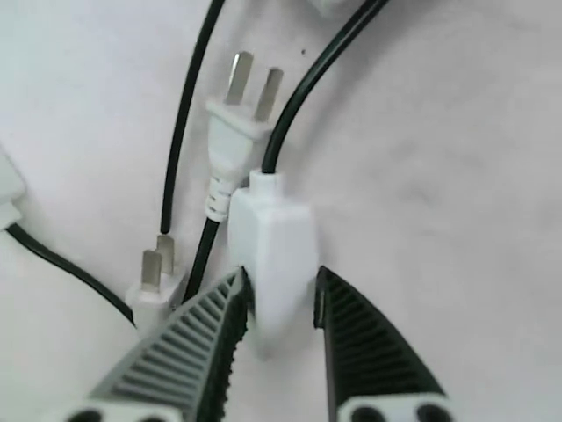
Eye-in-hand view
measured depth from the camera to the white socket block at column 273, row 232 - 11.1 cm
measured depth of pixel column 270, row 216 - 11.0 cm
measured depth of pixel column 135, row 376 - 8.4 cm
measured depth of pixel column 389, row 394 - 8.0 cm
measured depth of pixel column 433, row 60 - 11.2 cm
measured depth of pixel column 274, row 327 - 11.9 cm
